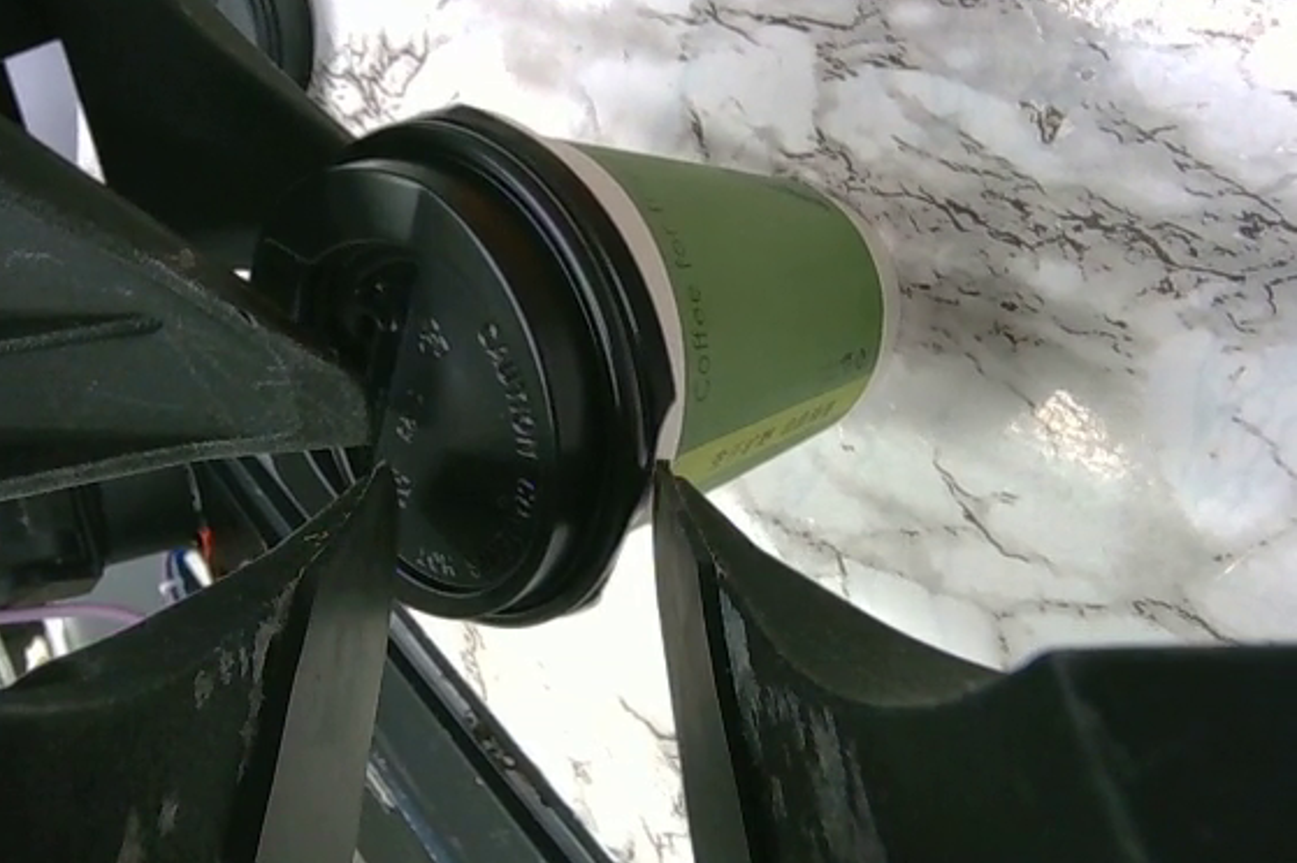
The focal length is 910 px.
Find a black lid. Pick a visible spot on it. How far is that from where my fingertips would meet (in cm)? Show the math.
Where the fingertips would meet: at (523, 494), depth ≈ 14.9 cm
Black lid: at (458, 265), depth ≈ 13.1 cm
Forward = object depth − fingertip depth = 13.1 − 14.9 = -1.8 cm
Right of the fingertips ≈ -0.9 cm
Down from the fingertips ≈ -3.5 cm
Straight-line distance = √(forward² + right² + down²) = √((-1.8)² + (-0.9)² + (-3.5)²) = 4.0 cm
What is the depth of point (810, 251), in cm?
18.4
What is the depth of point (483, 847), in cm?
38.6
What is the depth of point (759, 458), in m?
0.182
